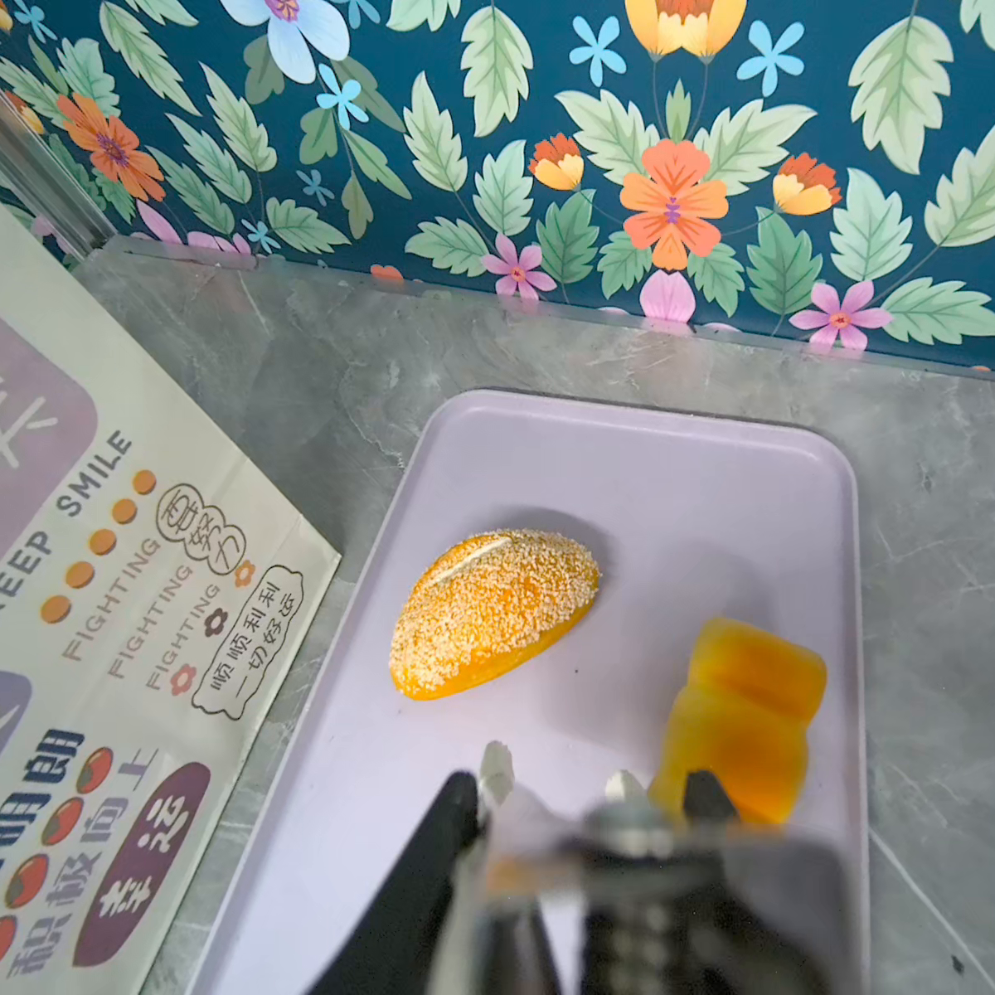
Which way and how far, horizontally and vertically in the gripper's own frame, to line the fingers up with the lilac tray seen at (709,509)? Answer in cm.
right 8.1 cm, down 7.5 cm
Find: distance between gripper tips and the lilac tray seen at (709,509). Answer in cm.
25.1 cm
